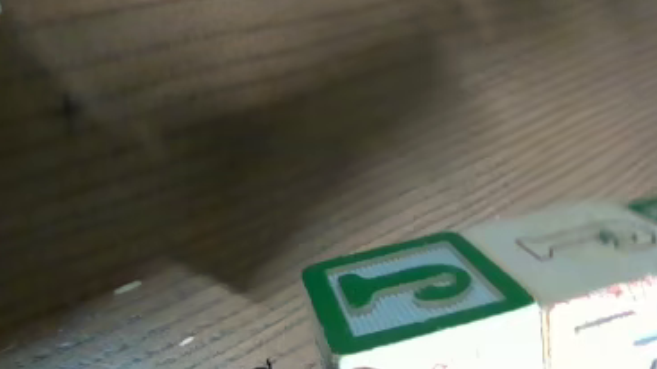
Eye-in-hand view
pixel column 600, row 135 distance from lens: 22.3 centimeters
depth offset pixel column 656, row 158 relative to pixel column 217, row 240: 13.0 centimeters
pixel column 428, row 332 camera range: 7.9 centimeters
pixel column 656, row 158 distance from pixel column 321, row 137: 18.0 centimeters
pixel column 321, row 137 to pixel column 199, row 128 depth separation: 2.0 centimeters
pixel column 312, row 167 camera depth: 13.7 centimeters
